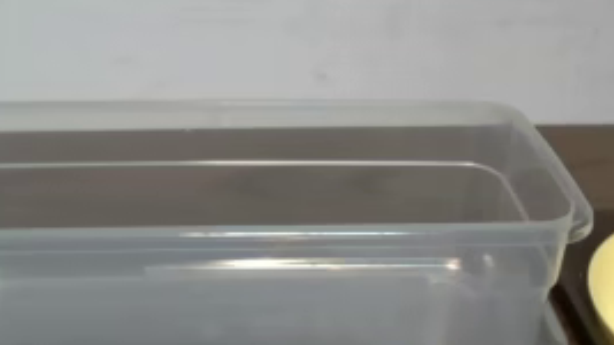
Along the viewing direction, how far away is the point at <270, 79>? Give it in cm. about 61 cm
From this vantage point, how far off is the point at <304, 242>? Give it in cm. about 27 cm
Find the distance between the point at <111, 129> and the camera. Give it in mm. about 396 mm
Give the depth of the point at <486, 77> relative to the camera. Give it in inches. about 24 in
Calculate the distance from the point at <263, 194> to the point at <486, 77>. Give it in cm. about 27 cm
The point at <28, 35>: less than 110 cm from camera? yes
